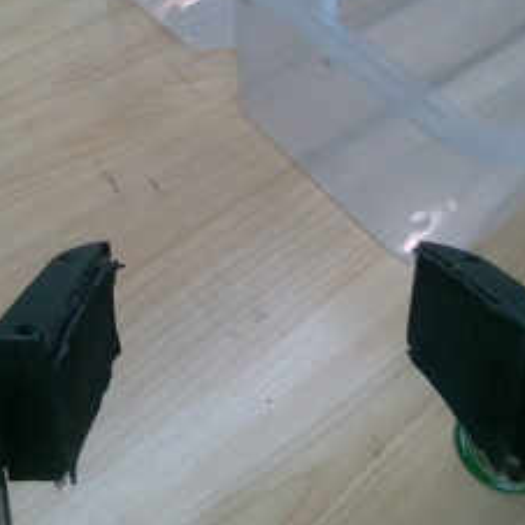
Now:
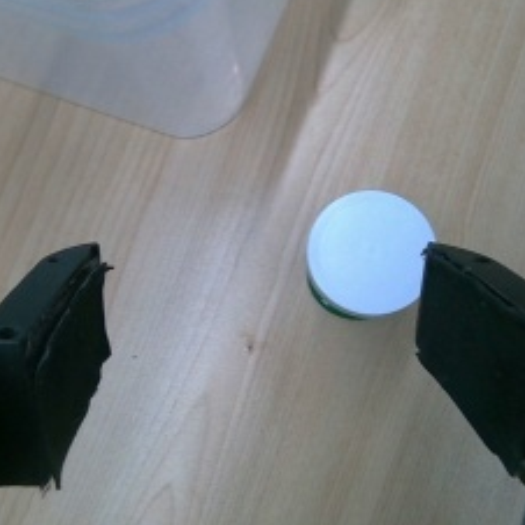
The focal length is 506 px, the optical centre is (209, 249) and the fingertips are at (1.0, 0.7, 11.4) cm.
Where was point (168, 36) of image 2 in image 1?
[471, 159]
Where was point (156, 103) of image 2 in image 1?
[387, 217]
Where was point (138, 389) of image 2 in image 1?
[255, 430]
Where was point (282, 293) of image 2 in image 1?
[426, 424]
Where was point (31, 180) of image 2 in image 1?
[254, 217]
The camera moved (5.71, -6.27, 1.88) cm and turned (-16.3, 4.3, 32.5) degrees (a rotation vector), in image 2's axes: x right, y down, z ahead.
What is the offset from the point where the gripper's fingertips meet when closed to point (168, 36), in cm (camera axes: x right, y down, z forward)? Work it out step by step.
In image 1: (471, 159)
Lens distortion: small
With the camera's turn undone = (471, 159) rotated by (16.3, -4.3, -32.5) degrees = (319, -125)
Shift in y = -125 - 36 = -161 px
Pixels from centre = -125 - 249 = -374 px
Depth = (focal length × move down - pixels from centre × move ahead) / shift = (506 × (-6.27) - (-374) × 1.88) / (-161) = (-3172.62 - (-703.12)) / (-161) = -2469.5 / (-161) = 15.3 cm
Right of the camera = (x - centre x) × depth / focal length = (168 - 209) × 15.3 / 506 = -1.2 cm
Down from the camera = (y - centre y) × depth / focal length = (36 - 249) × 15.3 / 506 = -6.4 cm
Offset = (right, down, depth) - fingertips = (-1.2, -6.4, 15.3) - (1.0, 0.7, 11.4) = (-2.2, -7.1, 3.9) cm
Would the fingertips close on that exact spot? no
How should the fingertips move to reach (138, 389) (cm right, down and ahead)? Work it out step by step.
In image 1: (255, 430)
Lens distortion: small
With the camera's turn undone = (255, 430) rotated by (16.3, -4.3, -32.5) degrees = (264, 246)
Shift in y = 246 - 389 = -143 px
Pixels from centre = 246 - 249 = -3 px
Depth = (focal length × move down - pixels from centre × move ahead) / shift = (506 × (-6.27) - (-3) × 1.88) / (-143) = (-3172.62 - (-5.64)) / (-143) = -3166.98 / (-143) = 22.1 cm
Right of the camera = (x - centre x) × depth / focal length = (138 - 209) × 22.1 / 506 = -3.1 cm
Down from the camera = (y - centre y) × depth / focal length = (389 - 249) × 22.1 / 506 = 6.1 cm
Offset = (right, down, depth) - fingertips = (-3.1, 6.1, 22.1) - (1.0, 0.7, 11.4) = (-4.1, 5.4, 10.7) cm
Would the fingertips close on that exact spot? no
